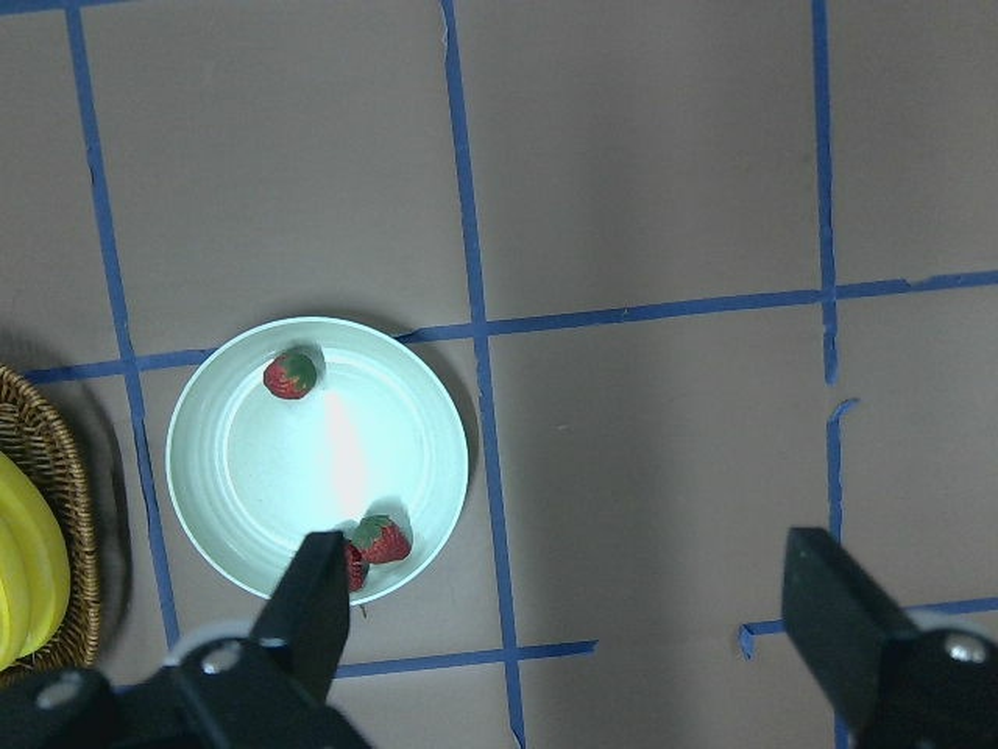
How far forward of the tool tip is the strawberry seen at <379, 539>, along the tool axis in inches? Format: JSON
Answer:
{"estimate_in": 11.7}
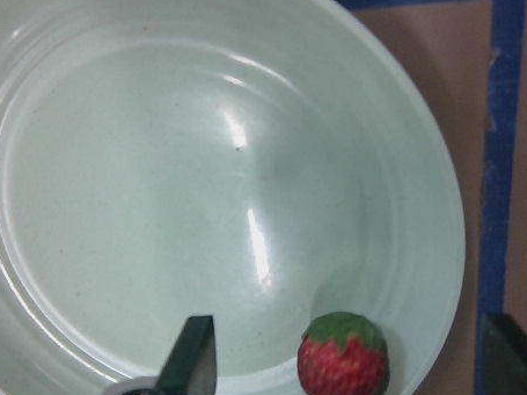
How far forward of the tool tip is the strawberry, along the tool axis in inches? Format: JSON
Answer:
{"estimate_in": 1.0}
